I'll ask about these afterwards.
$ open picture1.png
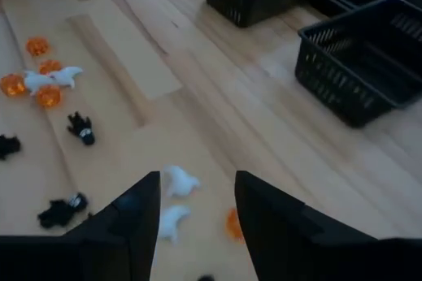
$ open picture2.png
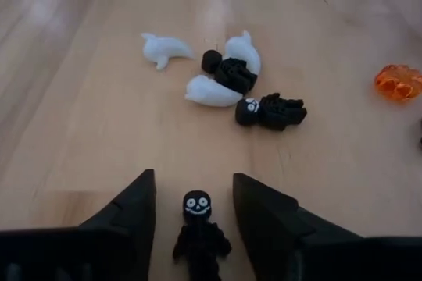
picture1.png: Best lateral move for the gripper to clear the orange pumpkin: right.
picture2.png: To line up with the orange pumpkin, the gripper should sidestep right.
